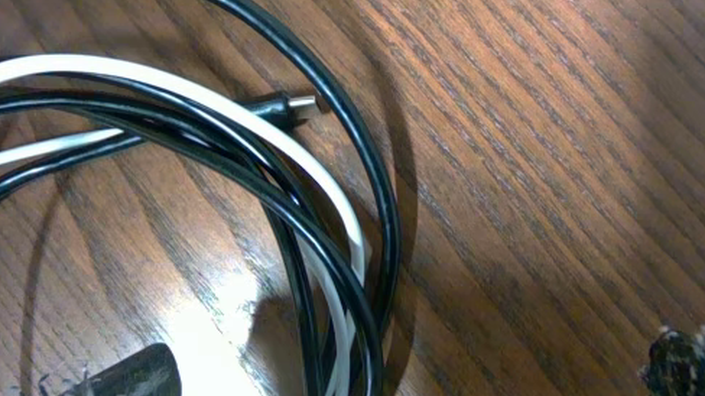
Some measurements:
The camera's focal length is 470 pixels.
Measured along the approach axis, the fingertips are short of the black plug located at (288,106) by 4.7 centimetres.
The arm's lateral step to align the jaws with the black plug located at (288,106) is 2.9 centimetres to the left.
